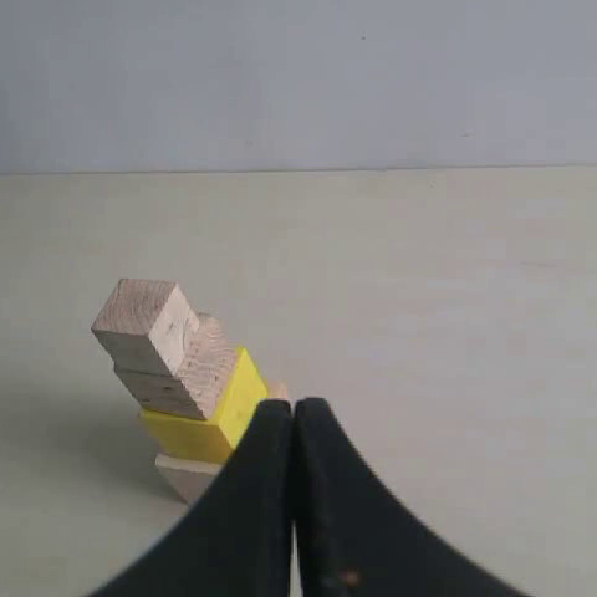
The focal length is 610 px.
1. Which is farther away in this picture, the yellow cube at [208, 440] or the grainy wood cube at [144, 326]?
The yellow cube.
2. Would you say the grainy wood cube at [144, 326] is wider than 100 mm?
No.
